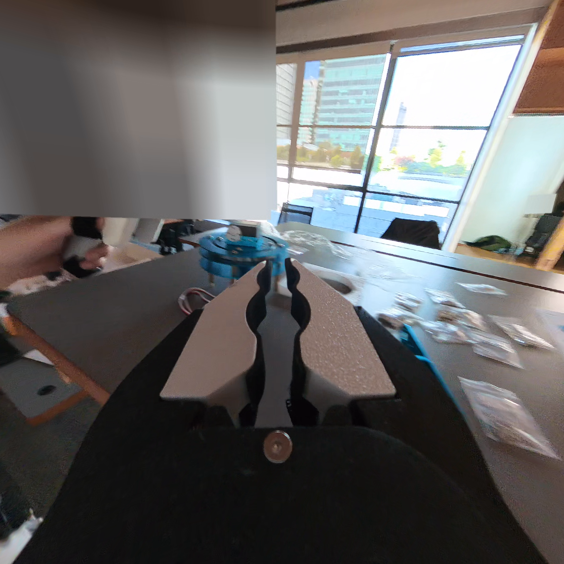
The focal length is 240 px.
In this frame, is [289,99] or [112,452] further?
[289,99]

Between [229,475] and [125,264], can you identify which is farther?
[125,264]

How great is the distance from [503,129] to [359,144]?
153.4cm

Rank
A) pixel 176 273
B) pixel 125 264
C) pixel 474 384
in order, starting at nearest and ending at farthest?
pixel 474 384
pixel 176 273
pixel 125 264

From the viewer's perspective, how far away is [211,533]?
1.56 inches

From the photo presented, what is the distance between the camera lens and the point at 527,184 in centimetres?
226.2

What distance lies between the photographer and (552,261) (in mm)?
2328

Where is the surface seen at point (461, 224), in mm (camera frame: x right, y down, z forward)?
(1964, -629, 2591)

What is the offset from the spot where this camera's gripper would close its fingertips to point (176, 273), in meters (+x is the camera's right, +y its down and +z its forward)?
(-0.171, -0.001, 0.236)

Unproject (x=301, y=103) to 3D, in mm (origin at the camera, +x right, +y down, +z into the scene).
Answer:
(287, -2580, 3422)

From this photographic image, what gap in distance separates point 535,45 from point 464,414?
3350 millimetres

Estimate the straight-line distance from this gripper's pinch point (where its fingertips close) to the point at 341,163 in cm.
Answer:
381.3

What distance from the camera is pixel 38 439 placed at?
1.070 m

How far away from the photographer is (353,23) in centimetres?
261.6

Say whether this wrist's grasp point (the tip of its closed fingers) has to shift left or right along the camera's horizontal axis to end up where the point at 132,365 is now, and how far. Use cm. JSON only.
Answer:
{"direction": "left", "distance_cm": 13.1}

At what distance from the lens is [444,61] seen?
259.4cm

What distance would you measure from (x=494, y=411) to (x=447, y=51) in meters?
3.851

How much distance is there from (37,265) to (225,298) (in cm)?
28.8

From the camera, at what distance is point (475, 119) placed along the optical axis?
2.650m

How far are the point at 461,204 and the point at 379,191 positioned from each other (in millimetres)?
995

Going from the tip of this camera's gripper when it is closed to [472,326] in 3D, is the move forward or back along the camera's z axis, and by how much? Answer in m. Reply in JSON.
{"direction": "forward", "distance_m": 0.166}

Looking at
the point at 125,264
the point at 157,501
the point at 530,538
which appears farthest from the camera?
the point at 125,264

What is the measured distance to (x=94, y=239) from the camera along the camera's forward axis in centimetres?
26.0

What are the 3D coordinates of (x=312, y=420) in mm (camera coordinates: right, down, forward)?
(22, 103, 176)

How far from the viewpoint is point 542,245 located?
7.976 ft

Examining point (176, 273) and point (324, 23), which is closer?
point (176, 273)

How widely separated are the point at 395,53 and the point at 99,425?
13.063ft
